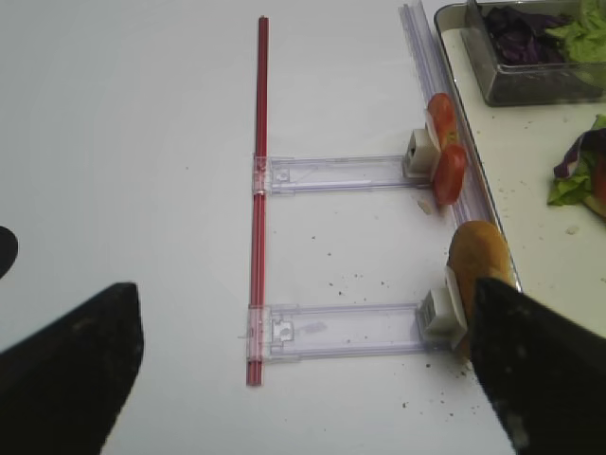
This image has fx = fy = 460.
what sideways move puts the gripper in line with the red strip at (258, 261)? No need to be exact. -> left by 3 centimeters
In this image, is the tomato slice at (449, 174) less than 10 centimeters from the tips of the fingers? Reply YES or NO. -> NO
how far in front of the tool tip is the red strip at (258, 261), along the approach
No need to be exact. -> 22 centimeters
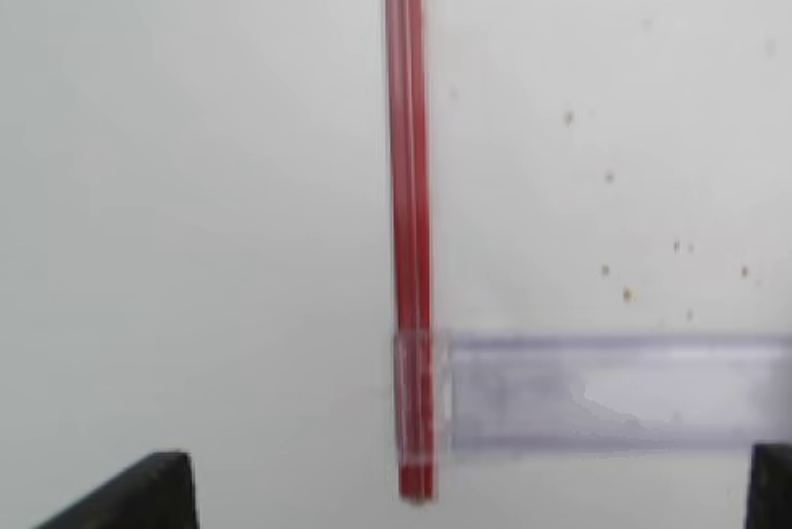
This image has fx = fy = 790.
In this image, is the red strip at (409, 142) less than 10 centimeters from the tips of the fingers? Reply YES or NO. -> NO
